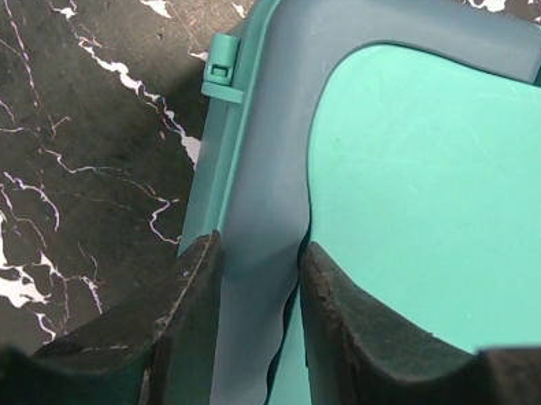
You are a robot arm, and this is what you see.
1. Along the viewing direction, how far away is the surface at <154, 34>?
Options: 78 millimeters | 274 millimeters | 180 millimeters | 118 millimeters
274 millimeters
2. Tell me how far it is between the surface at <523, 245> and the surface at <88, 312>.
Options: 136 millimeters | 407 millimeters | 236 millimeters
236 millimeters
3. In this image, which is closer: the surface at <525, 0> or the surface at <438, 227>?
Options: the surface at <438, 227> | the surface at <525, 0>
the surface at <438, 227>
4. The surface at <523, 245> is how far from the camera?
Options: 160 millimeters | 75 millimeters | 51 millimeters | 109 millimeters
160 millimeters
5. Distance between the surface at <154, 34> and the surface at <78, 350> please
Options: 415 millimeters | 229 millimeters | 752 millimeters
229 millimeters
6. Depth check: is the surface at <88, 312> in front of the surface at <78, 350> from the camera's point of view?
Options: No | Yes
No
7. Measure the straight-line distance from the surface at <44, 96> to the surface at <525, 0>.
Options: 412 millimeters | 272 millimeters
272 millimeters
